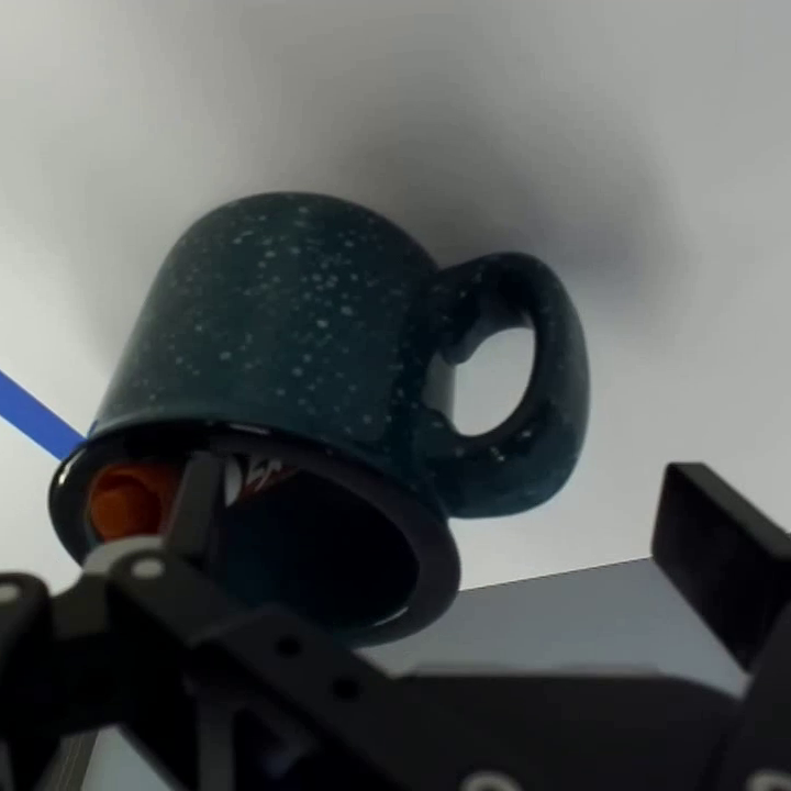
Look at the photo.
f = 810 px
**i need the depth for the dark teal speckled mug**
Approx. 181 mm.

